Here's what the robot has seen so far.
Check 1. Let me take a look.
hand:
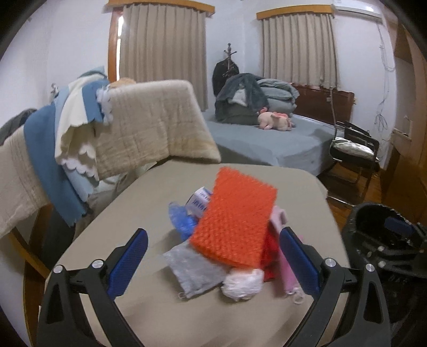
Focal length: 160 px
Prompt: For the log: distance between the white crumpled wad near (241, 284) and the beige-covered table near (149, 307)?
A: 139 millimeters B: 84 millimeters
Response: A

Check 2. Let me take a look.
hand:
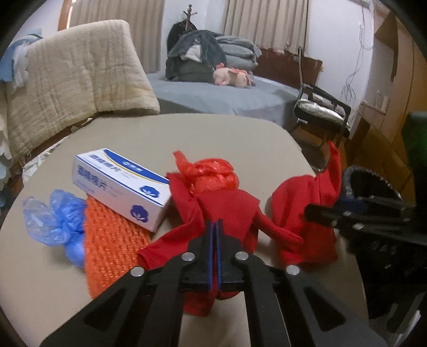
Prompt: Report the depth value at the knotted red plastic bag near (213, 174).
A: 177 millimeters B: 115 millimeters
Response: A

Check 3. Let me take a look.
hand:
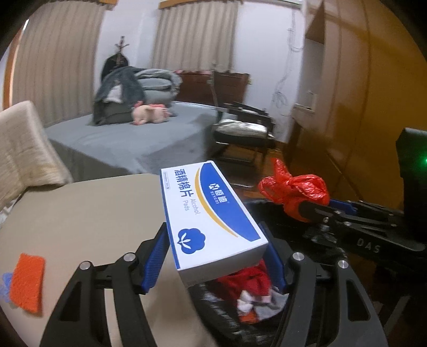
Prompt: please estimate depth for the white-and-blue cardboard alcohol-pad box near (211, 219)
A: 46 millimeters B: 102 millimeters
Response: B

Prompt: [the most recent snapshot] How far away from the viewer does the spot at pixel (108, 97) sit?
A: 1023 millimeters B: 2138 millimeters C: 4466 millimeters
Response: A

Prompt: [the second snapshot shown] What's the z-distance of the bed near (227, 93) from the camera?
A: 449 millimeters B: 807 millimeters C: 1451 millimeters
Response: B

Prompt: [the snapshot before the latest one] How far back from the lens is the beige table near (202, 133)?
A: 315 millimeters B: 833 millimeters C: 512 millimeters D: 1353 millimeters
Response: A

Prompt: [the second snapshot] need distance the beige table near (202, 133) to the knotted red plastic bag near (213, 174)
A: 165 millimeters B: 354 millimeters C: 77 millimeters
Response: A

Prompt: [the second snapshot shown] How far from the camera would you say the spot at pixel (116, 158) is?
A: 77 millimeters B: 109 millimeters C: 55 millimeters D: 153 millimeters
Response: D

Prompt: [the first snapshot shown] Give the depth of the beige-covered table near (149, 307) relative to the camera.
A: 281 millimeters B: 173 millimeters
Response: B

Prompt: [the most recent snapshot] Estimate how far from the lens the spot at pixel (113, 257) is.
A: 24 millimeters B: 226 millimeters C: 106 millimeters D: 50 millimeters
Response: B

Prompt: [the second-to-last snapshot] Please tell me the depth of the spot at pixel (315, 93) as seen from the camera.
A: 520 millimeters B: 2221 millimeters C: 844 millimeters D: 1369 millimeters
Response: C

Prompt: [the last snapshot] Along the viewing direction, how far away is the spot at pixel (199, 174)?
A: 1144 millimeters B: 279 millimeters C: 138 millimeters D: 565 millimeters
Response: C

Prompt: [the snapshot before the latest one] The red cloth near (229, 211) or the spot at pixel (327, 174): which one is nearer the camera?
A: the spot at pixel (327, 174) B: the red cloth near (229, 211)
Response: B

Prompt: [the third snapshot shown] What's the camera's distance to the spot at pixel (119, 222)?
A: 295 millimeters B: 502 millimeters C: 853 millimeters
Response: A

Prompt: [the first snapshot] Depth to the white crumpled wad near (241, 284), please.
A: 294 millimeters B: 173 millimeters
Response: B

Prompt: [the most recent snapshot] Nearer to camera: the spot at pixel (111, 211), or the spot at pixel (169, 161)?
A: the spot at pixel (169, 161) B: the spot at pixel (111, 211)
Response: B

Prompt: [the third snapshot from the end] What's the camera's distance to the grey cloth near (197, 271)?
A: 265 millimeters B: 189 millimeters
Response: B

